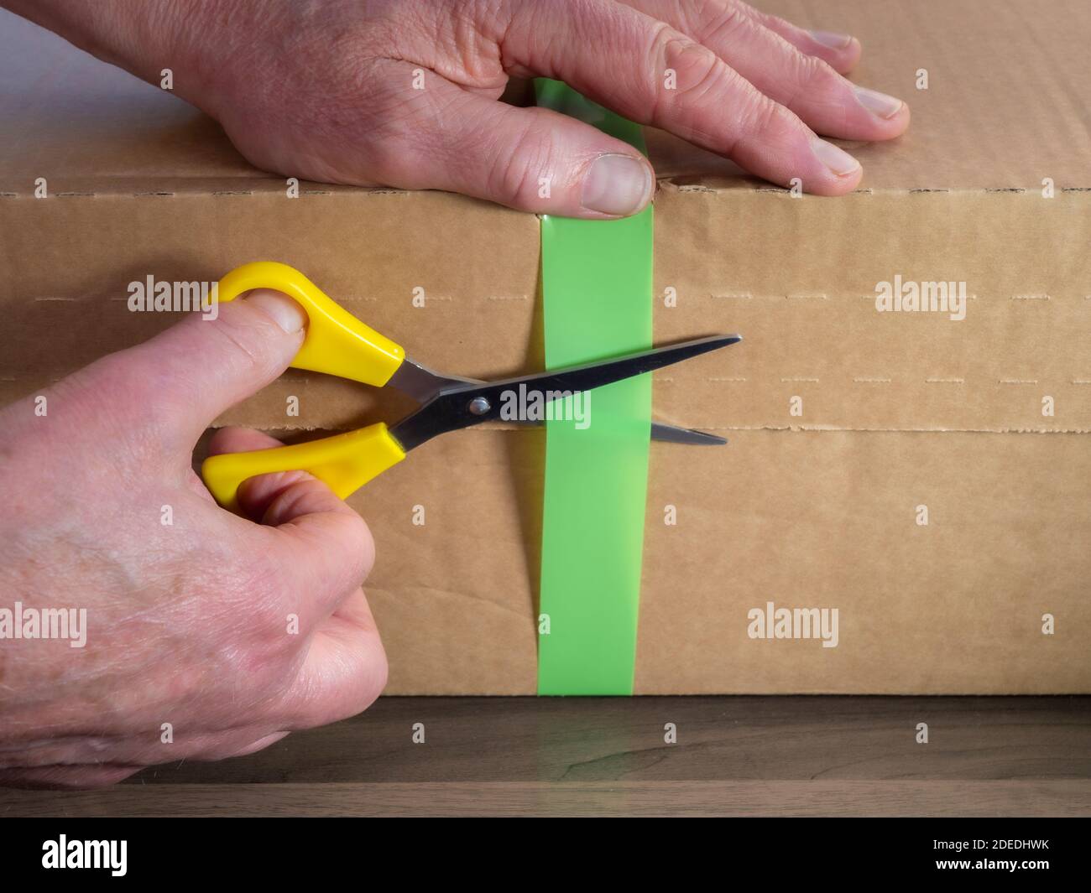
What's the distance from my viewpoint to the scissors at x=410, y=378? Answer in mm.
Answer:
~421 mm
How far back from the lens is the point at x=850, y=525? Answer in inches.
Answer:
~17.9 in
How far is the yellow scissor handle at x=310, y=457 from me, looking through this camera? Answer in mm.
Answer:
~422 mm
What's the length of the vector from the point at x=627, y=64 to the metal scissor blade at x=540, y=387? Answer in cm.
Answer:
~8.2 cm
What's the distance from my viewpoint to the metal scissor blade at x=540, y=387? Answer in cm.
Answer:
~42.1 cm
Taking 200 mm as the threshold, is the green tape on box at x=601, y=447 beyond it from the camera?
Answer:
yep
